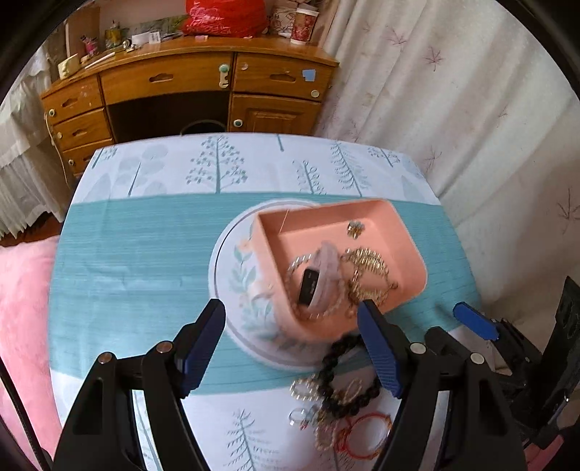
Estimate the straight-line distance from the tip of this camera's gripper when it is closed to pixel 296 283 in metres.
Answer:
0.10

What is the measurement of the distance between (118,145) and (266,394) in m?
0.42

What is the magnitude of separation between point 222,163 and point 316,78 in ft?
1.93

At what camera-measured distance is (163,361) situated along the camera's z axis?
63 mm

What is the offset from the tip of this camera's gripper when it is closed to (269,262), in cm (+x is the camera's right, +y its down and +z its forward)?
(-1.7, -2.0, 6.3)

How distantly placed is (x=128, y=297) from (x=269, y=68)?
736 mm

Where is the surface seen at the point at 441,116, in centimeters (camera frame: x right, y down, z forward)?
(32.7, -27.9, 33.4)

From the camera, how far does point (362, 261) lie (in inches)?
10.20

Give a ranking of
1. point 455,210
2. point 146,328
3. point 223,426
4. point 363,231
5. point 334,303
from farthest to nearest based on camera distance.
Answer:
1. point 455,210
2. point 363,231
3. point 334,303
4. point 146,328
5. point 223,426

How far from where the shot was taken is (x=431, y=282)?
279 millimetres

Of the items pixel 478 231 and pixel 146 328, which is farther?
pixel 478 231

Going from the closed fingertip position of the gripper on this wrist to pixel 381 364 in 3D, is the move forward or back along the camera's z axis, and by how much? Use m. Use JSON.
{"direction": "back", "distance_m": 0.055}

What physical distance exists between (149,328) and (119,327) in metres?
0.04

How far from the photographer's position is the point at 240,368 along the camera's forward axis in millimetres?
182

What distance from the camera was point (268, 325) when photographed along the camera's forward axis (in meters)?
0.21

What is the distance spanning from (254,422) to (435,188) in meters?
0.51

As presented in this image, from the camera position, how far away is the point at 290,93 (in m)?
0.65

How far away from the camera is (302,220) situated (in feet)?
0.81

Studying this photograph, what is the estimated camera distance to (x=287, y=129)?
79.6cm

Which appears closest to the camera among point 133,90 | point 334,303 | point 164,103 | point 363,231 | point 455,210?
point 334,303

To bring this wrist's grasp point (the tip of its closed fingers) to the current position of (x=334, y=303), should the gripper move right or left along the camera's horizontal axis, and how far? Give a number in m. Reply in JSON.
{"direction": "right", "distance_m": 0.049}

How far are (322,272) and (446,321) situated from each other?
0.23 meters

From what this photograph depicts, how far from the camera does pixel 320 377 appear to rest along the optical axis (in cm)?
18.4

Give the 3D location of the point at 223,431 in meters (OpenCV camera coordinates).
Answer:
(-0.061, 0.172, 0.147)

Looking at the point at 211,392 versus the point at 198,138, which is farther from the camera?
the point at 198,138

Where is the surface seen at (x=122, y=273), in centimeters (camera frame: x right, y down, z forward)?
(-18.1, 3.0, 19.2)

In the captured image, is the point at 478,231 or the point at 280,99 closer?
the point at 478,231
